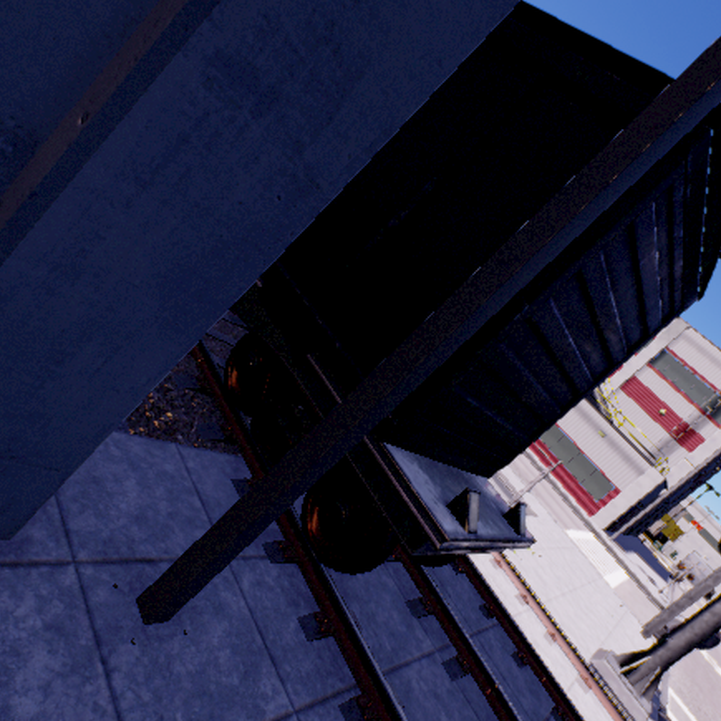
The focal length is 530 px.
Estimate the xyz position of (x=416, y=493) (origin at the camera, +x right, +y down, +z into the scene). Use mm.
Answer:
(458, 1054, 4106)

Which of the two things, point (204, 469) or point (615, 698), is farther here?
point (615, 698)

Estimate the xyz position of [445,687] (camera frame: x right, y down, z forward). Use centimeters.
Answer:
(87, 332, 517)

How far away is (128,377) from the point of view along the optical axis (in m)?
2.72

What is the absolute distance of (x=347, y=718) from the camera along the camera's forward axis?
12.7ft

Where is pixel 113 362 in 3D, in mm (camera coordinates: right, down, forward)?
(-1152, 18, 2614)

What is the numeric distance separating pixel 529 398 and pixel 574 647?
5803 mm

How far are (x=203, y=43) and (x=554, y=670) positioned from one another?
900 centimetres

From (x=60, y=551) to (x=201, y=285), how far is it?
1.95 m

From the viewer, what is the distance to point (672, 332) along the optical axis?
39.6 meters

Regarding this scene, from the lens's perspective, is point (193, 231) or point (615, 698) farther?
point (615, 698)

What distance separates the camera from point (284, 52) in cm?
204

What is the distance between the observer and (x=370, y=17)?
2108 millimetres

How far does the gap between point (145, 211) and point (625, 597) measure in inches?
942

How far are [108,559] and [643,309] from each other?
5.35 metres

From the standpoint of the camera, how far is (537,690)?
6.75 metres

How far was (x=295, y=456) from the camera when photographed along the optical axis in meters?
3.08

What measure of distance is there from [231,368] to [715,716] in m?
20.2

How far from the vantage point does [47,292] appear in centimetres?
222

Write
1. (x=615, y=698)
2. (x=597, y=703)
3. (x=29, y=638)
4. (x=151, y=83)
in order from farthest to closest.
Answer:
(x=615, y=698) > (x=597, y=703) > (x=29, y=638) > (x=151, y=83)

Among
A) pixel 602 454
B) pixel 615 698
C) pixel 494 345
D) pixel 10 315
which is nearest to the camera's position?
pixel 10 315

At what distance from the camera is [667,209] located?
4.24 metres
